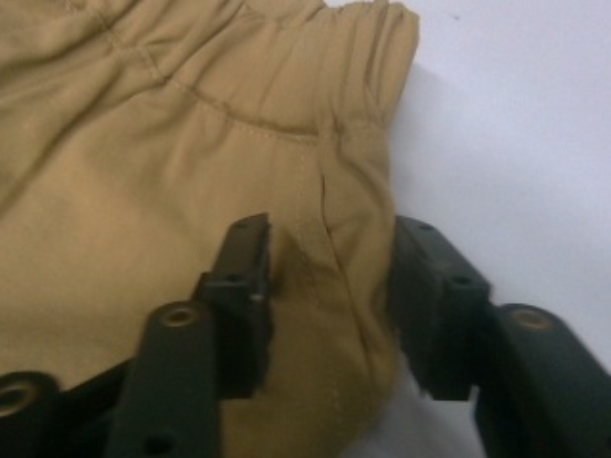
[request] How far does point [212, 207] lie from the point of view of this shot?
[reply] The range from the camera to point [212, 207] is 12.3 cm.
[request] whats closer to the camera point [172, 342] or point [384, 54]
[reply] Of point [172, 342] and point [384, 54], the camera is closer to point [172, 342].
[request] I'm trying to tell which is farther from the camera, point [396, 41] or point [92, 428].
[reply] When point [396, 41] and point [92, 428] are compared by camera distance, the farther is point [396, 41].
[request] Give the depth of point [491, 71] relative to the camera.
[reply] From the lens, point [491, 71] is about 13.3 cm away.
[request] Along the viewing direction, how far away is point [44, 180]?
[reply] Point [44, 180] appears at a camera distance of 12.3 cm.
